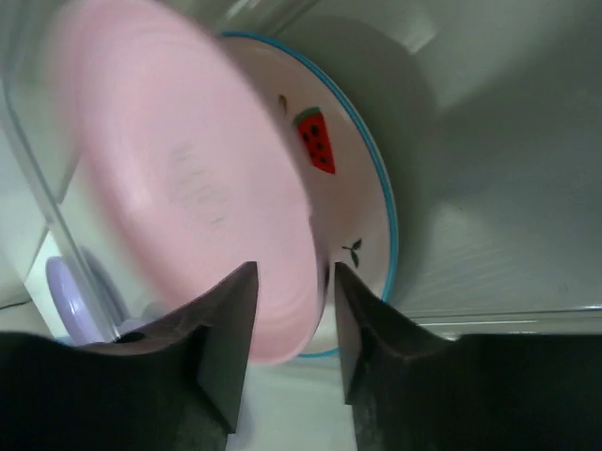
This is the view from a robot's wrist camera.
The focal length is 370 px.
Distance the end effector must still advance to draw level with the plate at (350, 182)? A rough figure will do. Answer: About 5 cm
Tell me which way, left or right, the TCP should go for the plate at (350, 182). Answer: Right
